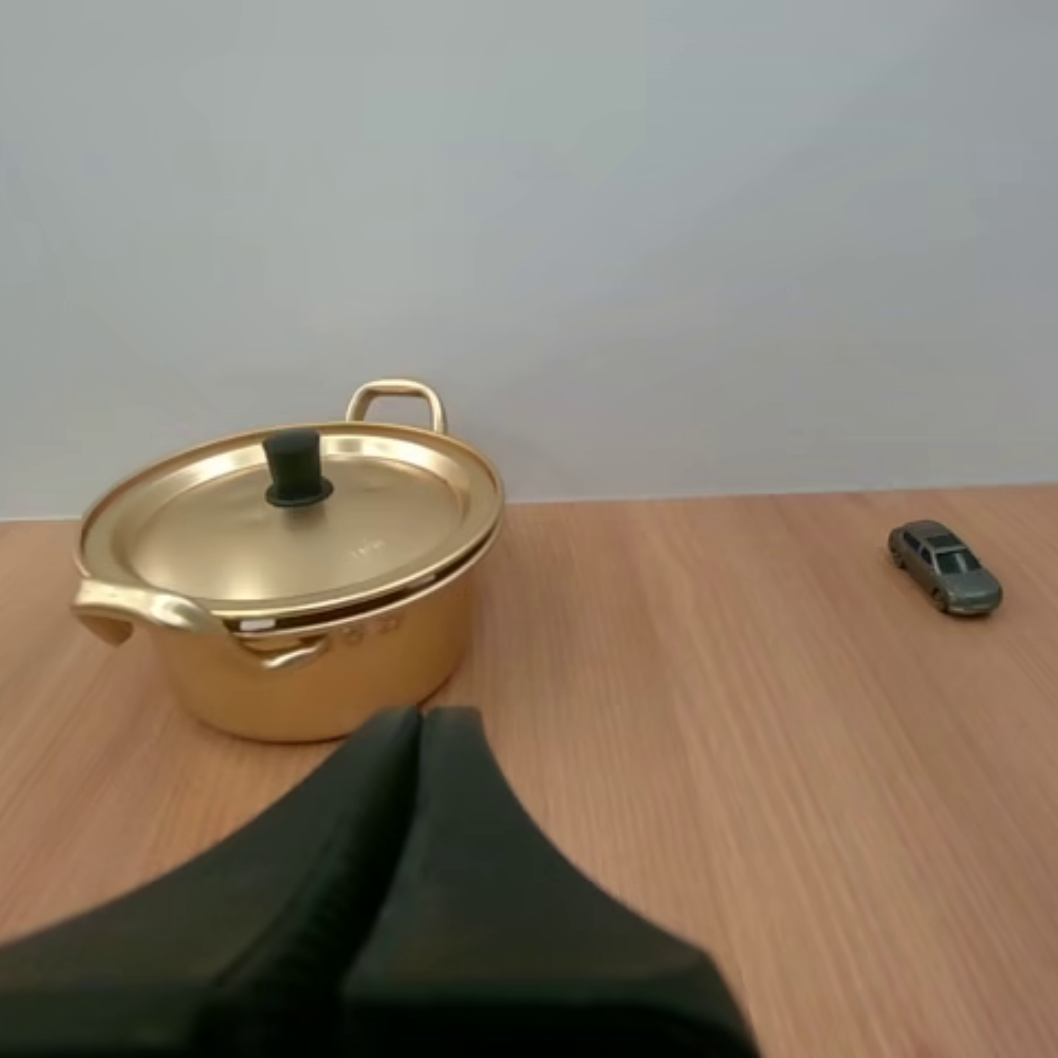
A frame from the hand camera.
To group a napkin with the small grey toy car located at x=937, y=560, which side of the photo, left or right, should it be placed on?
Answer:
right
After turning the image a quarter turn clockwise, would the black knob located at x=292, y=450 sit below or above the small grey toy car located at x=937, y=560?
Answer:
above
